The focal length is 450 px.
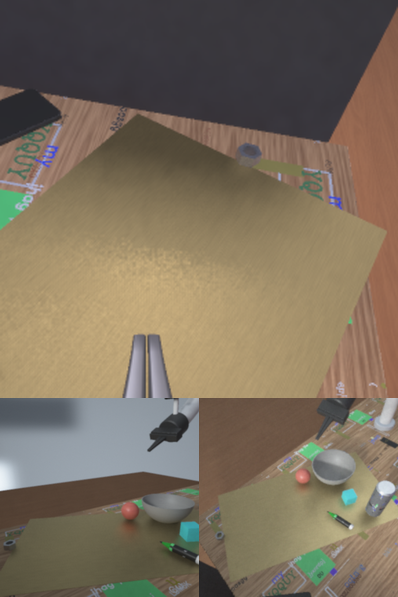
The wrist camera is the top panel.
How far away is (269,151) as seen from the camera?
0.580 meters

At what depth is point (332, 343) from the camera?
1.336 feet

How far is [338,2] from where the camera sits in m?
0.592

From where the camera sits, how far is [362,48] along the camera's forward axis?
0.630 m

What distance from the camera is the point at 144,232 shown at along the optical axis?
45.7cm

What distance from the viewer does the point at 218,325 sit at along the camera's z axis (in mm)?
397

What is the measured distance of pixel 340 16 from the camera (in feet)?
1.978

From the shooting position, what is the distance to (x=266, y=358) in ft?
1.260

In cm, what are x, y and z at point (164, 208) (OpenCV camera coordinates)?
(-3.8, 1.2, 48.4)

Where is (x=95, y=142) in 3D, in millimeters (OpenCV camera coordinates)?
(-125, -66, 540)

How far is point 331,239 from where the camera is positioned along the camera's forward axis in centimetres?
49.6
